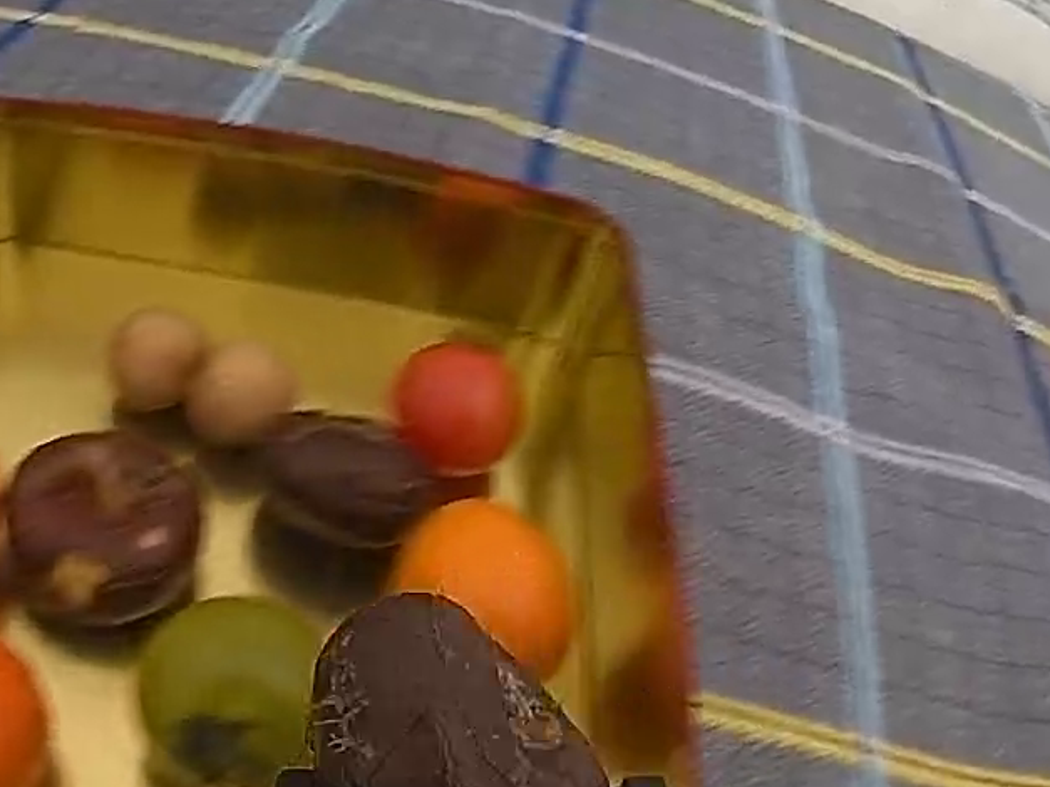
Someone named the side of the green fruit at 225,673 that the red tomato at 458,394 is on and got it right. Which side did they name, left or right?
Answer:
right
Which direction would be a mistaken instruction for sliding from the green fruit at 225,673 over to the red tomato at 458,394 in this image, right or left?
Answer:
left
With a gradient filter shading the upper part of the frame, which of the green fruit at 225,673 or the red tomato at 458,394 receives heavier shading?
Answer:
the red tomato
Starting a slow upward pan at the bottom of the picture, which would a viewer see before the other: the red tomato at 458,394 or the green fruit at 225,673?
Answer:
the green fruit
